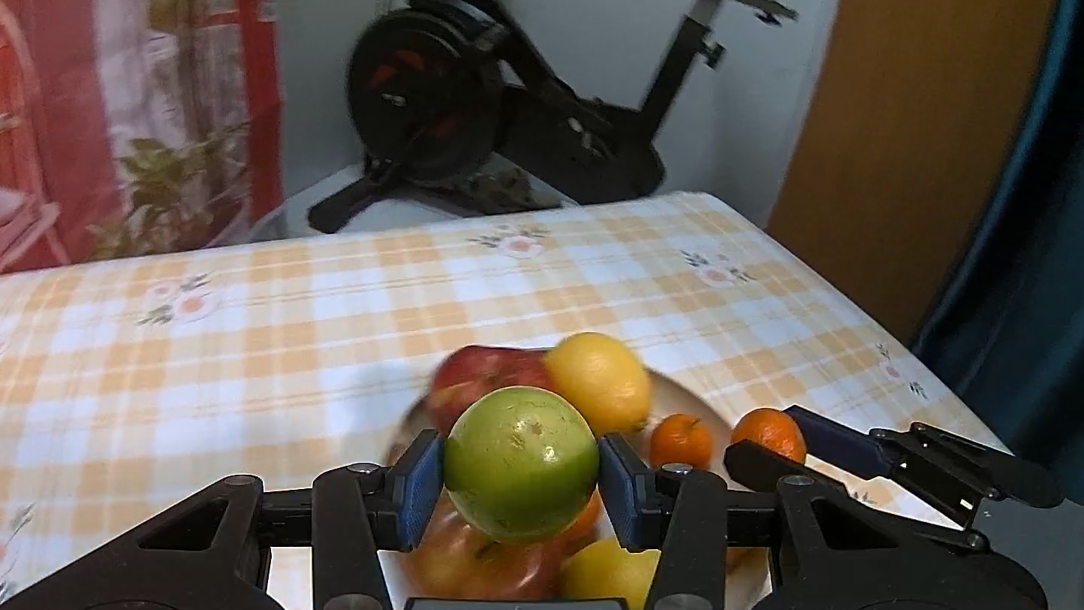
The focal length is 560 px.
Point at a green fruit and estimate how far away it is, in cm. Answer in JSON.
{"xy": [522, 460], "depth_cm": 13.1}
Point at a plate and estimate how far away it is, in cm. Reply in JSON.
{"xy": [748, 583], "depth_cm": 21.4}
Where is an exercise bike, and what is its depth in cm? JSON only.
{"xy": [435, 98], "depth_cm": 125.3}
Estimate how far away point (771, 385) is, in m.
0.364
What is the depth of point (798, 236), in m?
0.781
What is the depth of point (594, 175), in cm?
123.8
